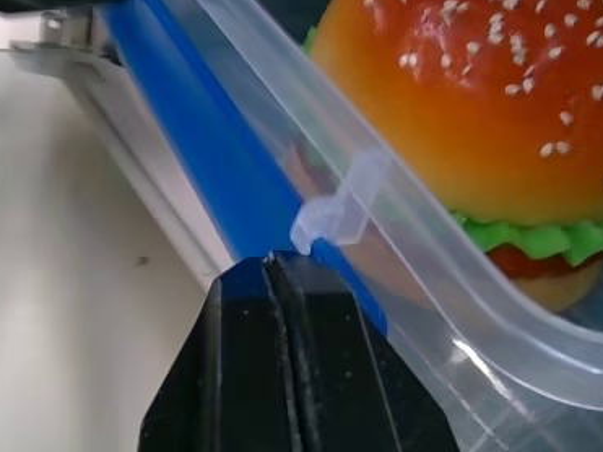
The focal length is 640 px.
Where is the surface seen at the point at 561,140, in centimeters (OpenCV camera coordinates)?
(5.6, -1.8, 14.5)

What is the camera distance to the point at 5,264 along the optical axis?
191mm

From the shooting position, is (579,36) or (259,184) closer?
(259,184)

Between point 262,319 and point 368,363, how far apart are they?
1.3cm

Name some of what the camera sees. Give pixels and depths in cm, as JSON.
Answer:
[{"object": "clip", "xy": [202, 130], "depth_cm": 13.0}]

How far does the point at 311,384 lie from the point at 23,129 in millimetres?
223

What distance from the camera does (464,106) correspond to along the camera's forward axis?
14.2 centimetres

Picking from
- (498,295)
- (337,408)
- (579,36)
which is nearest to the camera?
(337,408)

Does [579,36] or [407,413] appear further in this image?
[579,36]

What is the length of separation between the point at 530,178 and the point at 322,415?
10.2cm

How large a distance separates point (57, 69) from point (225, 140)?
11.9 cm

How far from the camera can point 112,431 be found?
0.519 feet

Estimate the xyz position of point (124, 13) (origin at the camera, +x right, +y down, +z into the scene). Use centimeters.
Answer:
(-4.2, -5.0, 15.0)

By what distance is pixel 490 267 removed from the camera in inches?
3.29

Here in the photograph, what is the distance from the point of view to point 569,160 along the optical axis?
0.15 meters

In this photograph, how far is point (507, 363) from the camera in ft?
0.27

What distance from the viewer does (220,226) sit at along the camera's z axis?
0.12 metres

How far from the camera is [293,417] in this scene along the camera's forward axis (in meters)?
0.06
